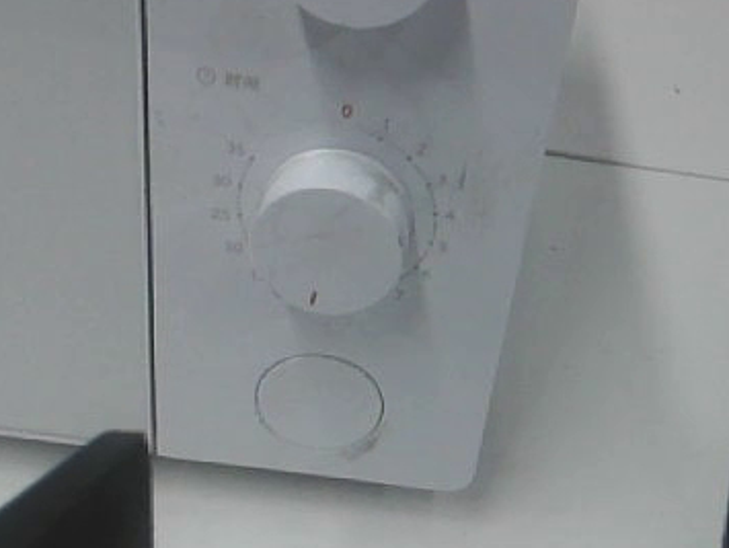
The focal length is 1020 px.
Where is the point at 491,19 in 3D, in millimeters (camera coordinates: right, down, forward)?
(27, -55, 218)

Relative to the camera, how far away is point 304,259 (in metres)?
0.239

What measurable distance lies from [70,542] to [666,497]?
26.4 centimetres

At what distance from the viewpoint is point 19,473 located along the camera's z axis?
0.311m

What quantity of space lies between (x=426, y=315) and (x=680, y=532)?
117mm

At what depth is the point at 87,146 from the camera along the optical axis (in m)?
0.249

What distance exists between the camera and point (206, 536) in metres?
0.299

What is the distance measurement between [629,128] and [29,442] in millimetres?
347

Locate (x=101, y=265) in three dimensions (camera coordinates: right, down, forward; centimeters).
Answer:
(-6.6, -0.2, 26.8)

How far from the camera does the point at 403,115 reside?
0.232m

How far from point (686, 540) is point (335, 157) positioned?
168 millimetres

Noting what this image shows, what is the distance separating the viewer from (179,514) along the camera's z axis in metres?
0.305

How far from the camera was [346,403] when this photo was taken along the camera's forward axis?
0.283 meters

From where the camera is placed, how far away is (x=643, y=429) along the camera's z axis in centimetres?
34.8

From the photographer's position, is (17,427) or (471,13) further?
(17,427)

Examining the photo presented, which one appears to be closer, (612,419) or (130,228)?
(130,228)

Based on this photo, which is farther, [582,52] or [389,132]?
[582,52]

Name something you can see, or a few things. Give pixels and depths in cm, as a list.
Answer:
- round door button (321, 401): 28.3 cm
